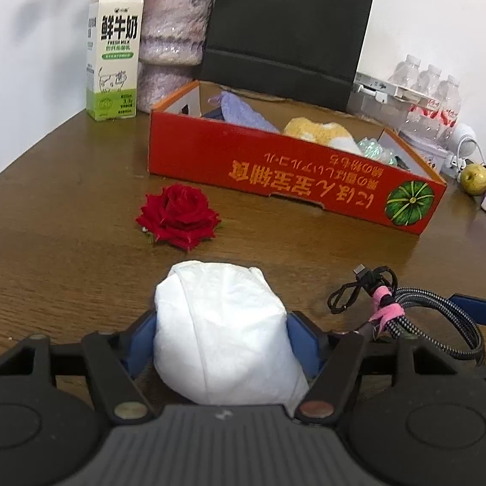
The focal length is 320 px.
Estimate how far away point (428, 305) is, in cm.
18.7
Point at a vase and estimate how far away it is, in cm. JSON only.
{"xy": [172, 37], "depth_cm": 41.8}
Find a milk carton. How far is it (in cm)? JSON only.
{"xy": [112, 50], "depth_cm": 39.8}
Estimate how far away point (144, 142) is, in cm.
40.2
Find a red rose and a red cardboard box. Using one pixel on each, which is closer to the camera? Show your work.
Red rose: pixel (180, 216), depth ≈ 22.7 cm
Red cardboard box: pixel (270, 169), depth ≈ 30.6 cm
Comparison: 22.7 < 30.6
Closer: red rose
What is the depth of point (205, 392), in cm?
12.1
